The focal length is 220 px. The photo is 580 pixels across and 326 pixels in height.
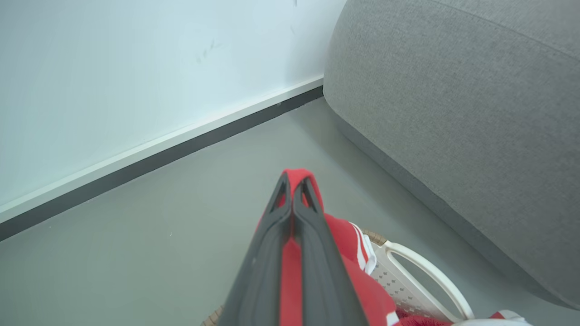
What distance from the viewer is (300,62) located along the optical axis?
1.695ft

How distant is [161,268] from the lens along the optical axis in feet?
1.175

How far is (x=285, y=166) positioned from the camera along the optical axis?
49.5 cm

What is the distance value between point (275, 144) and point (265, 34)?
232 mm

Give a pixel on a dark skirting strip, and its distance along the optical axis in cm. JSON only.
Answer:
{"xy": [181, 147], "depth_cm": 47.7}

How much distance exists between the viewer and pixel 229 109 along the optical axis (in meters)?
0.490

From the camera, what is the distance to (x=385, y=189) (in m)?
0.473

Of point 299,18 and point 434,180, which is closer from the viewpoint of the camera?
point 434,180

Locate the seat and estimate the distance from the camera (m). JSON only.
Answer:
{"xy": [476, 113], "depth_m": 0.252}

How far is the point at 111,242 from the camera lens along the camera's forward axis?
375 millimetres

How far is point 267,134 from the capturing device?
0.550 meters

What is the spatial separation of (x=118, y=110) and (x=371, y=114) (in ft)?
1.430

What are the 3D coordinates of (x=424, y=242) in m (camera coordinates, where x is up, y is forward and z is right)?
(-0.134, 0.409, 0.254)

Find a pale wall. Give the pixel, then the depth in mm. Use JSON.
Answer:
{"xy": [113, 68], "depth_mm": 318}

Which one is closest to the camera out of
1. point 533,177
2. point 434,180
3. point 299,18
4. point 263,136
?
point 533,177

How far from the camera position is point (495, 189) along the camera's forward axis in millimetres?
264

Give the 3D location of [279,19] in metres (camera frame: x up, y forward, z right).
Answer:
(0.297, 0.416, -0.023)

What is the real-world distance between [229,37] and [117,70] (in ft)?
0.631

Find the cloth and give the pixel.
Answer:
[294,267]

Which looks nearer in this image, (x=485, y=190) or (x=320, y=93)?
(x=485, y=190)

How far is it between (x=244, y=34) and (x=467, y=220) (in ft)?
1.607
